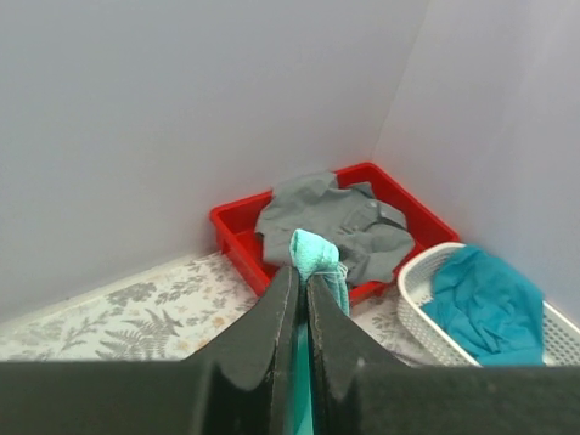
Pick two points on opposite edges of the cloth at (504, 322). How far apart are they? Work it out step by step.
Actual span: about 23.7 cm
Opposite edges: (441, 267), (541, 354)
Apparent span = sqrt((541 - 441)^2 + (354 - 267)^2) = 133 px
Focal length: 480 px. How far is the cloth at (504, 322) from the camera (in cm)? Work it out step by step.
Distance from the camera = focal length * actual span / apparent span = 480 * 23.7 / 133 = 85.5 cm
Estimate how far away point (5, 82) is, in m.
0.542
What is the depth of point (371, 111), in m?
1.016
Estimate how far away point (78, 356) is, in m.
0.713
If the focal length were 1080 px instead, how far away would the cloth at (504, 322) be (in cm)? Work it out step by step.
Distance from the camera = focal length * actual span / apparent span = 1080 * 23.7 / 133 = 192.5 cm
